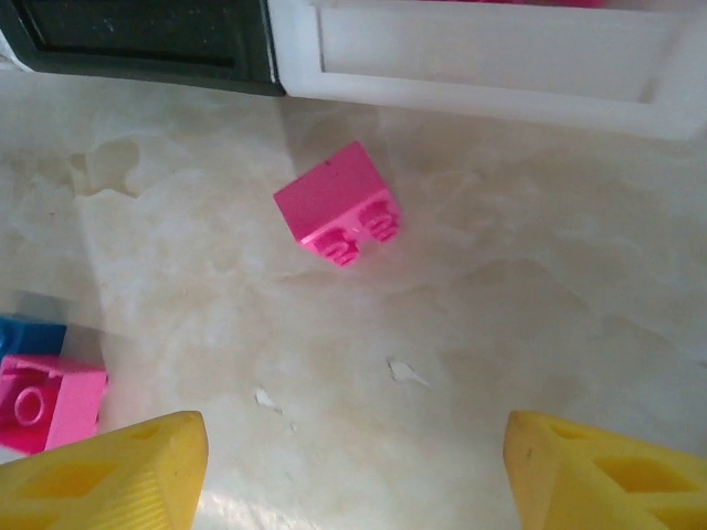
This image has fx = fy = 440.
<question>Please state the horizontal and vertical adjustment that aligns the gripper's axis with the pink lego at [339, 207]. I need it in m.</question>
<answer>left by 0.005 m, up by 0.033 m</answer>
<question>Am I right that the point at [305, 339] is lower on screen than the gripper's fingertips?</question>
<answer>no</answer>
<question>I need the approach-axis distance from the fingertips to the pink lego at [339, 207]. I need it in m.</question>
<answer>0.056 m</answer>
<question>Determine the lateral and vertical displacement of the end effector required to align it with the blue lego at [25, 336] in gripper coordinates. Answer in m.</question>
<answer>left by 0.131 m, down by 0.026 m</answer>
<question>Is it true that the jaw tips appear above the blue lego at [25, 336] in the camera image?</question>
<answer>no</answer>
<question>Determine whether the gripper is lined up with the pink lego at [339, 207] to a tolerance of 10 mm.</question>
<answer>no</answer>
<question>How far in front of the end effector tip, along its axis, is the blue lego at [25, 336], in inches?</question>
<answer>2.9 in</answer>
